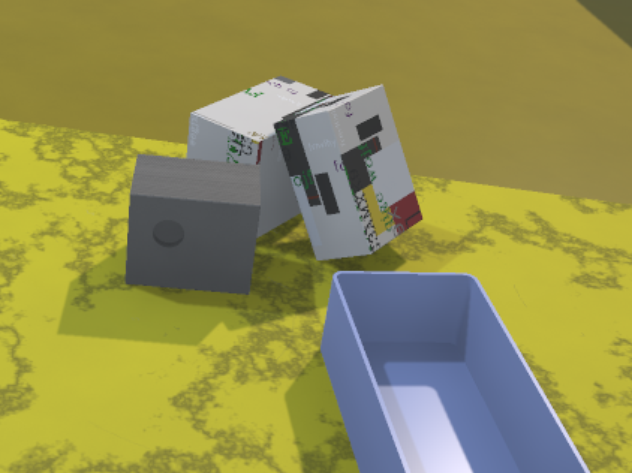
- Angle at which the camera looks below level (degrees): 30
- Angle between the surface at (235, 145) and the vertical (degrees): 0
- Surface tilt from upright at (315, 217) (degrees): 0
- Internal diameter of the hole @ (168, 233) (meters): 0.015
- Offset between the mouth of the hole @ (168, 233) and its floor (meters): 0.004
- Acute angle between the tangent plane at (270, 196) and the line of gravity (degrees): 0
